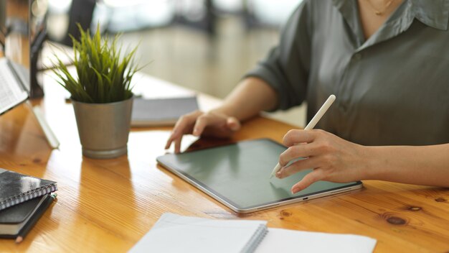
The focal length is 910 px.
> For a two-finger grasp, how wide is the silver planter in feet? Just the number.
0.3
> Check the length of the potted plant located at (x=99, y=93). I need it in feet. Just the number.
0.7
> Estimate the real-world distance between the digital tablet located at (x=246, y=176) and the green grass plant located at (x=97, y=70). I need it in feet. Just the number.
1.0
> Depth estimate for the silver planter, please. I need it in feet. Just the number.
5.2
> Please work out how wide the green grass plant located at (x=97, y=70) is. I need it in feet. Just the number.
0.4
